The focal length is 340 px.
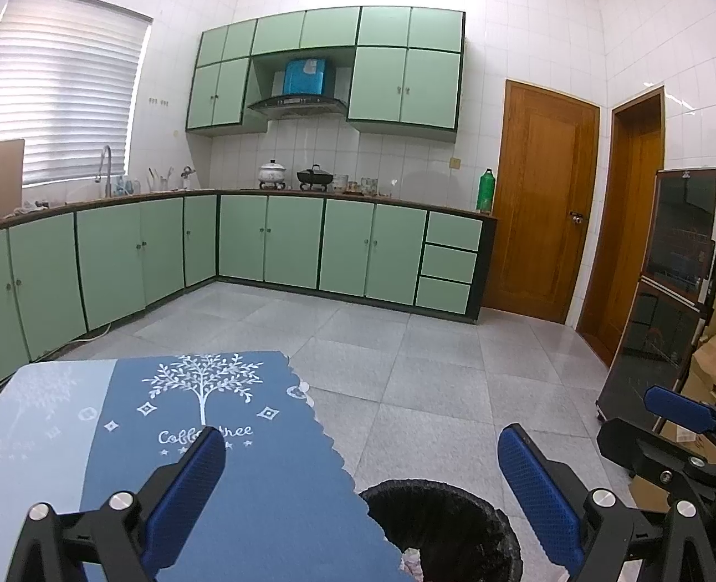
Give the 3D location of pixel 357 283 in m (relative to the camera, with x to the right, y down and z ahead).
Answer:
(-0.002, -0.051, 2.409)

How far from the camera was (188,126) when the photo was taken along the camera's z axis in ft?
8.23

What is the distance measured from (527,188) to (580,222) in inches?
21.12

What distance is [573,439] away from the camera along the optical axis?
1113mm

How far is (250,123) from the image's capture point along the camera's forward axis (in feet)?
8.29

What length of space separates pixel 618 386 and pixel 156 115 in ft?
11.49

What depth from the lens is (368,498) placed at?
53.2 cm

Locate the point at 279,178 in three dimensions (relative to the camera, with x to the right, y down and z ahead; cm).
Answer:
(-63.1, -91.2, 258.7)

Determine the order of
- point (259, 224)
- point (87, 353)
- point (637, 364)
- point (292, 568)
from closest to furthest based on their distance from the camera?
point (292, 568), point (637, 364), point (87, 353), point (259, 224)

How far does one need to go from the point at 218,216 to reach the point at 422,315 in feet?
5.81

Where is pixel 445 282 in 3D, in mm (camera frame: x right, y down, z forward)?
(589, -66, 2247)

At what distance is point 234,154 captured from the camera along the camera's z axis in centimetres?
290.9

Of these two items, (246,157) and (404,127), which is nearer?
(404,127)

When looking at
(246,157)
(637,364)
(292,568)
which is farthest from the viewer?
(246,157)

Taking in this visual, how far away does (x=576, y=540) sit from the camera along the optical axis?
53 millimetres

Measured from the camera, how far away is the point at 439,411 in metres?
1.28

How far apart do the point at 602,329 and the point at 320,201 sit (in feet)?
7.97

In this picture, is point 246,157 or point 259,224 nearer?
point 259,224

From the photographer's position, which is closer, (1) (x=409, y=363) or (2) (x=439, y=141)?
(1) (x=409, y=363)

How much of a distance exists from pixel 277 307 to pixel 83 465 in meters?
1.97

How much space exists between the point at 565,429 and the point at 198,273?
8.439 ft

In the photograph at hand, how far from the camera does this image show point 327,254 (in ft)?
7.91

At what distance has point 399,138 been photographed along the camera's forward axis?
8.364 ft
